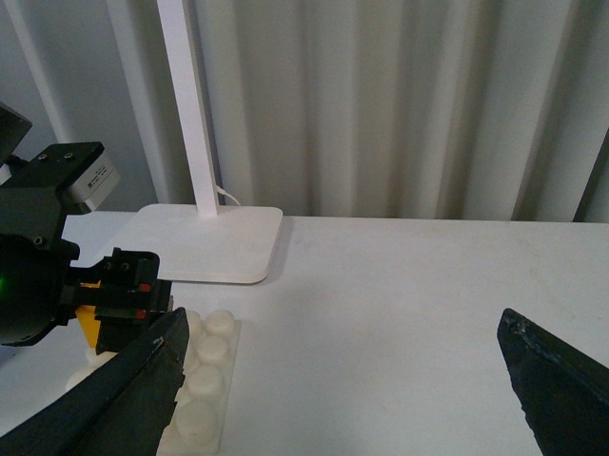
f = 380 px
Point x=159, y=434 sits 86 mm from the camera.
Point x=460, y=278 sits 424 mm from the camera.
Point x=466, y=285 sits 414 mm from the camera.
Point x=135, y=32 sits 493 mm from the camera.
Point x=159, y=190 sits 615 mm from the camera.
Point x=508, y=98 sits 486 mm from the camera.
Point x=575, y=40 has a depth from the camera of 460 mm.
